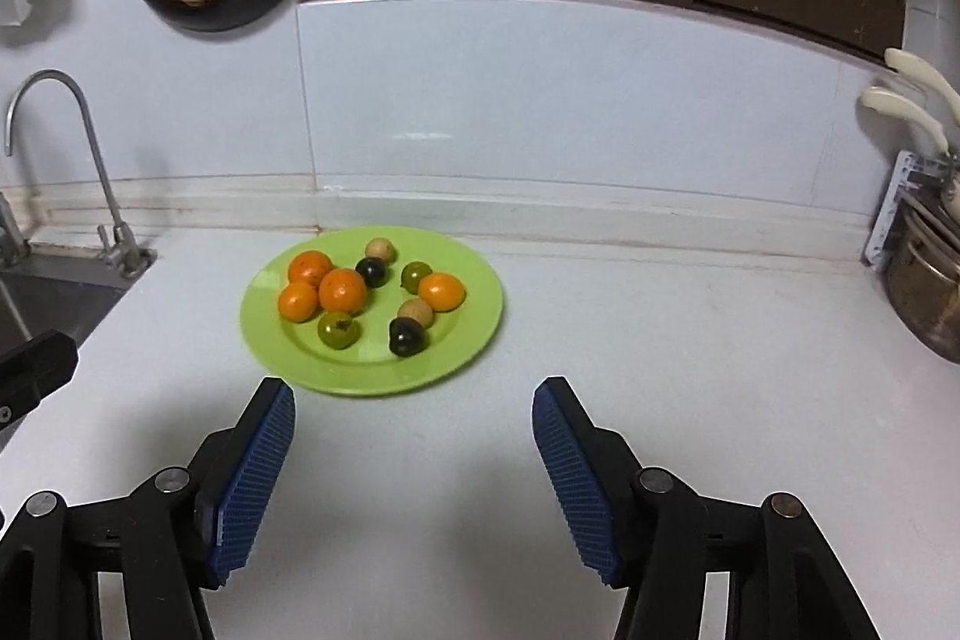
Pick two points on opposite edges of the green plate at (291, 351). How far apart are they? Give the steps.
Actual size ≈ 21.2 cm
Edge pixels: (241, 311), (501, 311)
Size in pixels = 501 - 241 = 260 px
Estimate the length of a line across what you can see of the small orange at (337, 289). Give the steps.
Actual size ≈ 3.7 cm
Edge pixels: (320, 287), (366, 294)
Size in pixels = √((366 - 320)² + (294 - 287)²) = 47 px
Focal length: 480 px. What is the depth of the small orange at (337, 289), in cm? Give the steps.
Depth = focal length × actual size / size in pixels = 480 × 3.7 / 47 = 37.8 cm
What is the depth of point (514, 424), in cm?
29.9
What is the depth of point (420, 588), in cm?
20.7
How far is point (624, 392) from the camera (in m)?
0.314
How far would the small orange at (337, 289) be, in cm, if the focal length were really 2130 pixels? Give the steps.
Depth = focal length × actual size / size in pixels = 2130 × 3.7 / 47 = 167.7 cm
